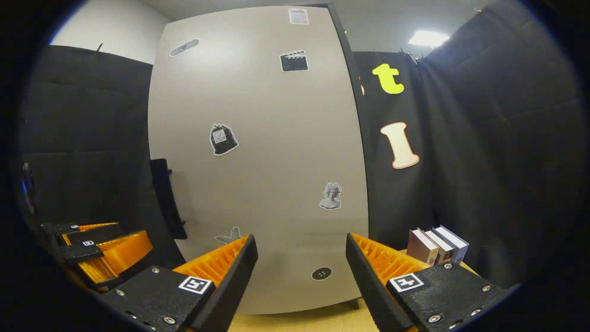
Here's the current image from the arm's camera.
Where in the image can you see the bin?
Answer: No bin visible.
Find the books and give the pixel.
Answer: (431, 247)
